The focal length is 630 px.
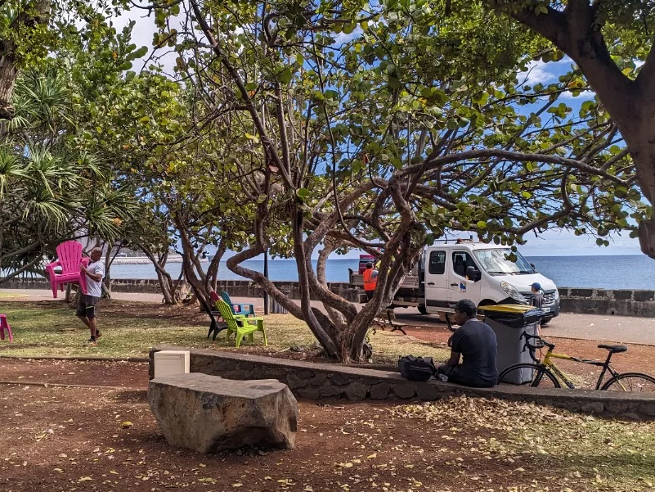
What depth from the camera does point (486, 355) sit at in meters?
6.15

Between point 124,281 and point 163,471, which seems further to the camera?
point 124,281

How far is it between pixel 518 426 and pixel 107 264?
681 inches

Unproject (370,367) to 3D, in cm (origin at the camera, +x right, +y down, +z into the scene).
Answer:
(50, 144, 765)

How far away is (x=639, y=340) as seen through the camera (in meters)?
12.2

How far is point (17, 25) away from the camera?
17.9ft

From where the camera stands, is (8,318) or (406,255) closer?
(406,255)

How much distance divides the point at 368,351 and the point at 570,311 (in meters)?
10.5

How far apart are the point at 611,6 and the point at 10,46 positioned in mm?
4590

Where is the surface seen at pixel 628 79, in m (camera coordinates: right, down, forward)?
(1.80, -1.00, 4.02)

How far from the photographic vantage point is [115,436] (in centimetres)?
502

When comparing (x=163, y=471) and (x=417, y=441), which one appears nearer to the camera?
(x=163, y=471)

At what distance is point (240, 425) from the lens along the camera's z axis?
450 cm

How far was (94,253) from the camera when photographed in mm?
10091

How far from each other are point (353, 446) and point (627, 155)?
13.9 ft

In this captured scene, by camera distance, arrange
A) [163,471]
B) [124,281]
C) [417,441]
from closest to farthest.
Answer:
[163,471], [417,441], [124,281]

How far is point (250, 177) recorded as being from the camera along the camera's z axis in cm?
1001

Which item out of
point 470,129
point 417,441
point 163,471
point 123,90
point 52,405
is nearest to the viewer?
point 163,471

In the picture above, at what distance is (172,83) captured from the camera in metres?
7.41

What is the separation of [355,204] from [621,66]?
6.25m

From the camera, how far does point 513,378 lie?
22.4ft

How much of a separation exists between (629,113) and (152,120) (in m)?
7.08

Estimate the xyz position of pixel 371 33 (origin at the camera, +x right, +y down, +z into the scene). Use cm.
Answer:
(44, -215, 652)
